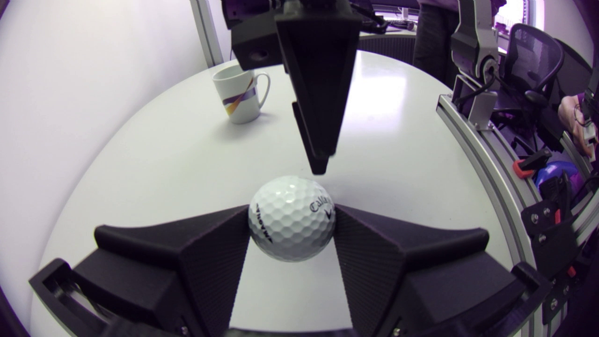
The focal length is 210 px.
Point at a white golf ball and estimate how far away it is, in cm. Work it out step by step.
Location: (292, 207)
Opposite edges: (248, 218), (335, 218)
Span in the image = 335 - 248 = 87 px
Physical span: about 5.0 cm
Depth = focal length * physical span / span in the image = 210 * 5.0 / 87 = 12.1 cm
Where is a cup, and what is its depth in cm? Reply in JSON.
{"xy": [234, 81], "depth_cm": 33.8}
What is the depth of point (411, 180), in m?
0.246
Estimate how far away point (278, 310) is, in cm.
15.9
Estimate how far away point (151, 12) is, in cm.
60.6
